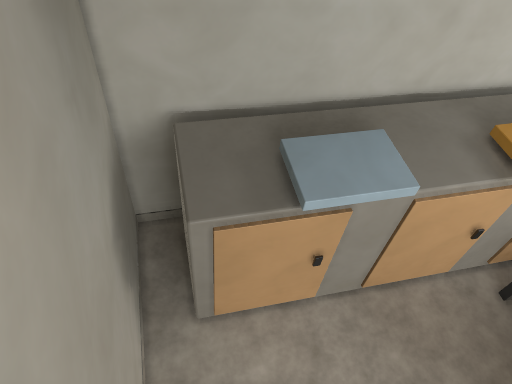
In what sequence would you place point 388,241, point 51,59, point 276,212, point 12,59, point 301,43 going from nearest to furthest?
point 12,59, point 51,59, point 276,212, point 301,43, point 388,241

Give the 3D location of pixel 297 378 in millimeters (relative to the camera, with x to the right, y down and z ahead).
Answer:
(219, 986, 2062)

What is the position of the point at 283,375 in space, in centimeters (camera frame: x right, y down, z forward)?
(14.6, 97.2, 206.6)

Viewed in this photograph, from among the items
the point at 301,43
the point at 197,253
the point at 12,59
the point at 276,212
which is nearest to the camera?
the point at 12,59

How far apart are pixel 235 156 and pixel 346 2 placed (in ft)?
2.805

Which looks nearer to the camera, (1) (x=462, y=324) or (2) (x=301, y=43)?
(2) (x=301, y=43)

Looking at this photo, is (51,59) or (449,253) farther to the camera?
(449,253)

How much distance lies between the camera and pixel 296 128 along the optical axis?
1.901 m

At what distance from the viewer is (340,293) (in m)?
2.395

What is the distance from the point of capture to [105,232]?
145.8 centimetres

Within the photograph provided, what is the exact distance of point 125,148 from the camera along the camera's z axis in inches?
83.25

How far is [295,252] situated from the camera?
1.825 meters

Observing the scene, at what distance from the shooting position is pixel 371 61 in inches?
80.25

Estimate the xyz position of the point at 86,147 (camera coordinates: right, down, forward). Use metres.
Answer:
(-0.571, -0.150, 1.313)

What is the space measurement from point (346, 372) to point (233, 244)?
105.3 cm

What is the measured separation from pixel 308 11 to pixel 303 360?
176.7 centimetres

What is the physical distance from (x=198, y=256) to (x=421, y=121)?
1.318 m

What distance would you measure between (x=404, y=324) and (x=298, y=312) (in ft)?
2.066

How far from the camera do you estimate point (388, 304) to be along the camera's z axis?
237.3 centimetres

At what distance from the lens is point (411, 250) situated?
2104 mm

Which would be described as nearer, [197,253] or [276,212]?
[276,212]

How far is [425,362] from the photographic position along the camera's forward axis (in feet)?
7.110

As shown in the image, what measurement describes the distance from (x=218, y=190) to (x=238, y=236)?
207 mm
